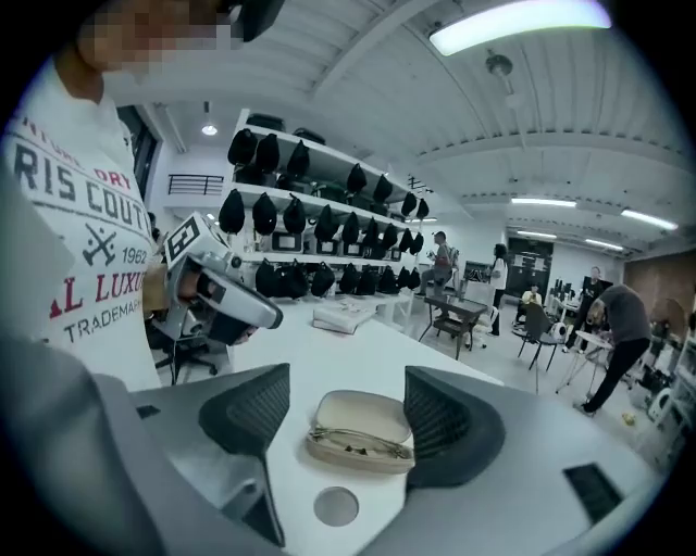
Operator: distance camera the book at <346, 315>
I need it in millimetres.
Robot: 608
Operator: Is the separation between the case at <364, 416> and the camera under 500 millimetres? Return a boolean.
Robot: True
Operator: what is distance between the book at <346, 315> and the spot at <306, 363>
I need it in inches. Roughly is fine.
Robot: 9
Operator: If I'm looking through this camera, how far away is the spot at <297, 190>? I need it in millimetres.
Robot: 1126
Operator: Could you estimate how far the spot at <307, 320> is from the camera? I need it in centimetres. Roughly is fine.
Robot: 68
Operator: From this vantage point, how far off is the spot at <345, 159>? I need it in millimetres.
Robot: 1077
